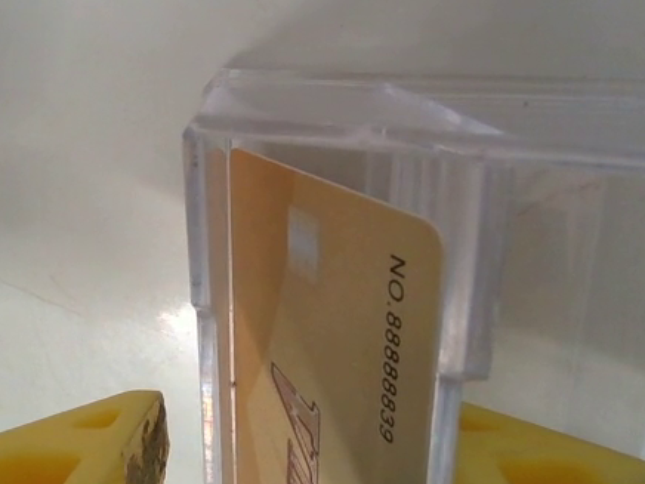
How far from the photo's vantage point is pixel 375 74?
101 mm

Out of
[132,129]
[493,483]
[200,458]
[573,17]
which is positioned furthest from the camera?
[200,458]

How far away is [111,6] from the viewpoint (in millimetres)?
108

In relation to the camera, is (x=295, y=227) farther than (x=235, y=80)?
No

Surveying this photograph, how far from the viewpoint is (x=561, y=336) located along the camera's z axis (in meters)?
0.108

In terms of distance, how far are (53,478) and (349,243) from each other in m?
0.047

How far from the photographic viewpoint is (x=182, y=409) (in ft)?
0.448

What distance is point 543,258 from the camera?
10.4cm

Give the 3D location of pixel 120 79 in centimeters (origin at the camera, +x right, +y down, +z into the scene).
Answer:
(-4.1, -3.3, 11.3)

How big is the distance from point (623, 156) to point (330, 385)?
59 millimetres

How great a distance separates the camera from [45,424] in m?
0.075

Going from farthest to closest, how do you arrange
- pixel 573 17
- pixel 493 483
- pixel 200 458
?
pixel 200 458, pixel 573 17, pixel 493 483

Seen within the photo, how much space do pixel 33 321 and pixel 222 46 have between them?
8.5 cm

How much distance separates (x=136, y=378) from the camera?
0.137 m

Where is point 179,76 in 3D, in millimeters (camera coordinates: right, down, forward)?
(-28, -32, 110)

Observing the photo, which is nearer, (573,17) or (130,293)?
(573,17)

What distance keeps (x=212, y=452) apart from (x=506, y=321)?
7.1 cm

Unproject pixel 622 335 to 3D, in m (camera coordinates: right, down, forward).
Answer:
(0.051, 0.016, 0.105)

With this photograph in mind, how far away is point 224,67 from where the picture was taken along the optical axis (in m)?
0.107

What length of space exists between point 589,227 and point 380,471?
0.177 ft

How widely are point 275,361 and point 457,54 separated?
5.9 centimetres

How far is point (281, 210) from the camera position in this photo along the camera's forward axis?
0.287 feet

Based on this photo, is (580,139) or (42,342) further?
(42,342)
